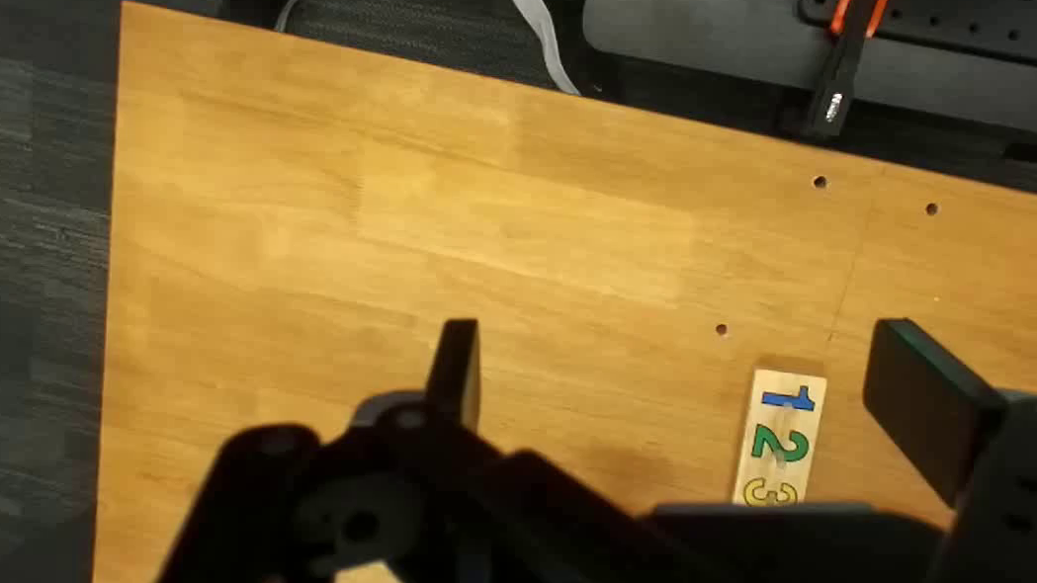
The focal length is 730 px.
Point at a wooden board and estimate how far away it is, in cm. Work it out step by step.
Location: (786, 396)
Opposite edges: (744, 433), (815, 447)
Size in the image = √((815 − 744)² + (447 − 433)²) = 72 px
Real size ≈ 5.4 cm
Distance from the camera = focal length × real size / size in the image = 730 × 5.4 / 72 = 54.8 cm
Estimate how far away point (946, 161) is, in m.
1.270
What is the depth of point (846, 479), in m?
0.571
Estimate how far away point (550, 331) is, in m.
0.586
